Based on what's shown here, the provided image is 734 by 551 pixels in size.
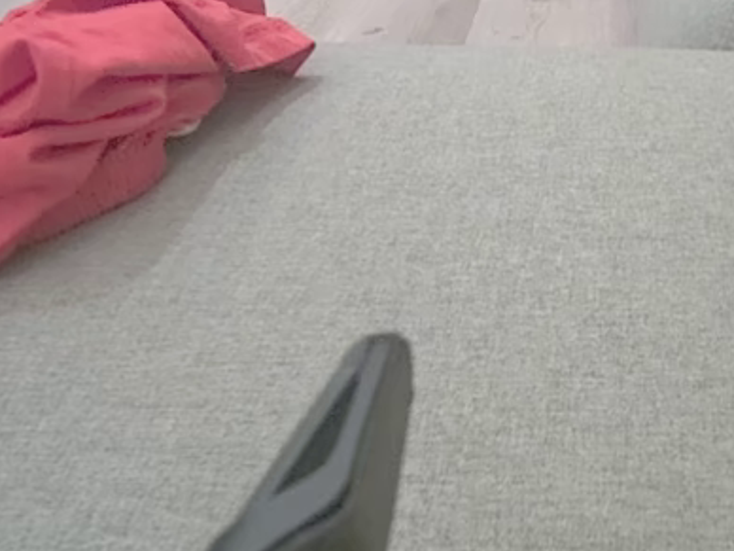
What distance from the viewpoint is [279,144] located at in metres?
0.39

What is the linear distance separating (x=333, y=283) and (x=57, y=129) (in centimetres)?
9.8

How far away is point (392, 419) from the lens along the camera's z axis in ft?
0.31

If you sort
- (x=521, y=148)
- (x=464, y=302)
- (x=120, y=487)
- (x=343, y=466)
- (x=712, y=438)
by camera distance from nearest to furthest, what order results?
(x=343, y=466) → (x=712, y=438) → (x=120, y=487) → (x=464, y=302) → (x=521, y=148)

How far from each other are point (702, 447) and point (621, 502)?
0.03 m

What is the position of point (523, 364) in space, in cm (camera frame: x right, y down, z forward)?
(4.4, 2.5, 25.8)

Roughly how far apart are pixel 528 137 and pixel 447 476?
6.97 inches

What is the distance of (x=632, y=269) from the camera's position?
28.4 cm

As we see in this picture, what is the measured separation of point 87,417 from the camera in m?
0.27

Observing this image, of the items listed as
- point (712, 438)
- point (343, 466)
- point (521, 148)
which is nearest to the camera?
point (343, 466)

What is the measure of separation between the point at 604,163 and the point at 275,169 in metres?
0.12

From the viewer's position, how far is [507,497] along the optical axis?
0.22 meters

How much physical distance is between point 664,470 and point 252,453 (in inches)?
4.13

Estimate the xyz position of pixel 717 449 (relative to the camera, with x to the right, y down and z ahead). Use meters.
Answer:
(0.088, 0.044, 0.222)

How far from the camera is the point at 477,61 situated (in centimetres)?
45.3

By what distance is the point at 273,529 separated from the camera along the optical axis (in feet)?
0.26

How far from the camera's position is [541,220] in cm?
31.3

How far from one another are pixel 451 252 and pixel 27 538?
5.61 inches

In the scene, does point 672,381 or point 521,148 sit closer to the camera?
point 672,381

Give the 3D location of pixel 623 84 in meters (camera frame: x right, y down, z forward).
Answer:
(0.115, -0.088, 0.409)

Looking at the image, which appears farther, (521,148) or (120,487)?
(521,148)

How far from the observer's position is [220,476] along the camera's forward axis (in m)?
0.24
